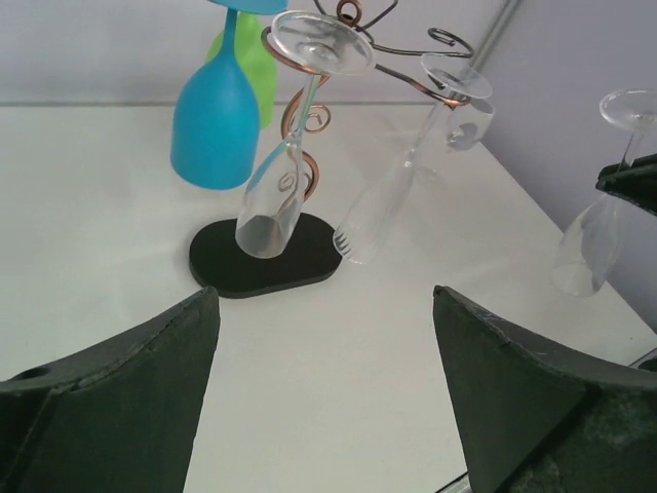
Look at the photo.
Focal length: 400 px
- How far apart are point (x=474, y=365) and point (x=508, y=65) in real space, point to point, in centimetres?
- I get 101.6 centimetres.
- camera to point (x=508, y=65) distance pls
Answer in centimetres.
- 93.1 centimetres or so.
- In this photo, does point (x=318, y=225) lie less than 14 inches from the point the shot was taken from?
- no
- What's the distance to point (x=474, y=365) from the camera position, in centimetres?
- The camera is 10.7 centimetres from point (x=474, y=365).
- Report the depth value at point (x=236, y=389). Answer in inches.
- Somewhere near 17.4 inches.
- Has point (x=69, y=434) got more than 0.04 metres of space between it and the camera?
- yes
